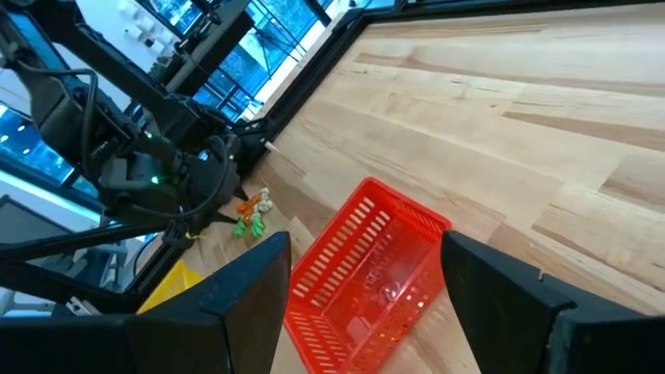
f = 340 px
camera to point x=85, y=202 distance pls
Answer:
Around 121.2 inches.
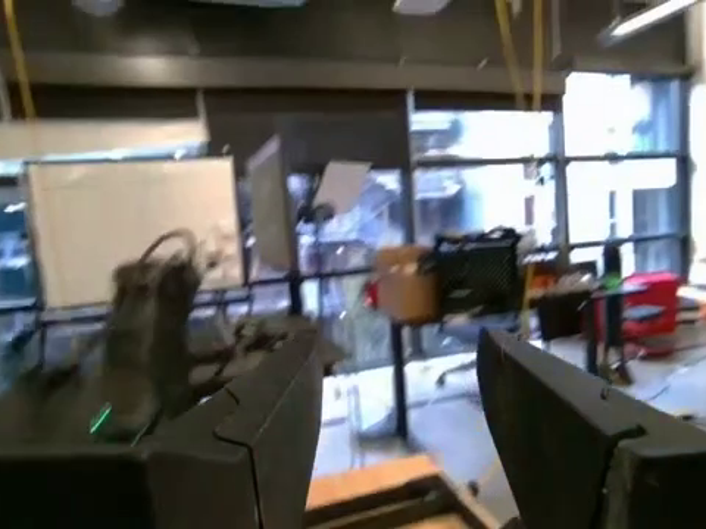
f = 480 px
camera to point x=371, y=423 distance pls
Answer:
Around 118.1 inches.
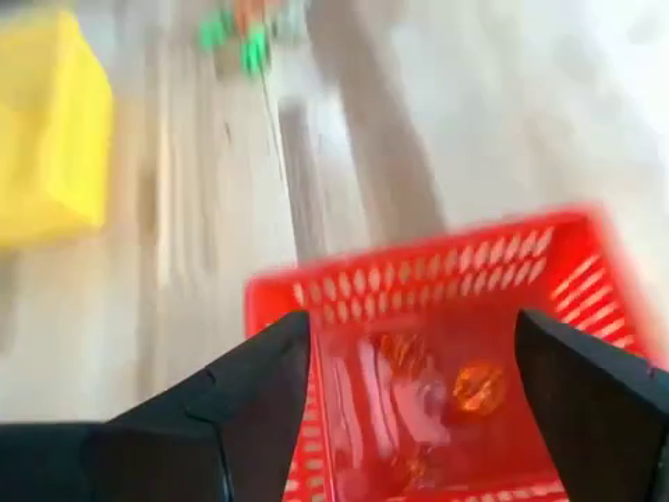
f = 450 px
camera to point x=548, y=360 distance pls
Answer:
Around 3.3 inches.
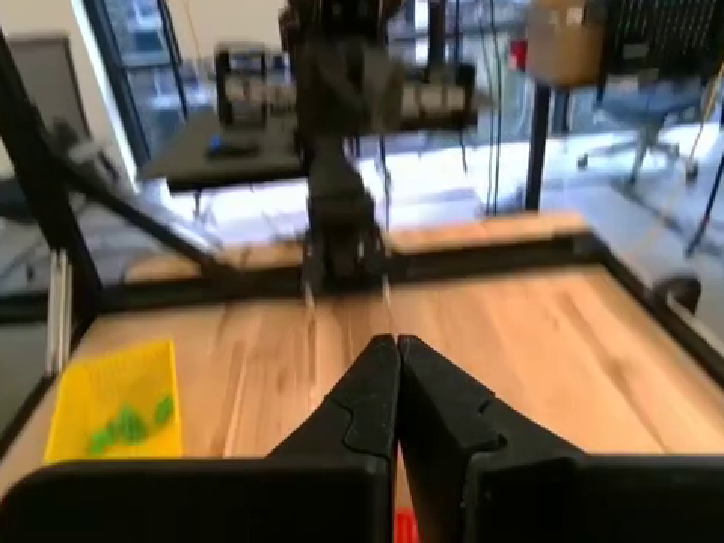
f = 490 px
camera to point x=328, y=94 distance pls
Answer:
Around 12.7 inches.
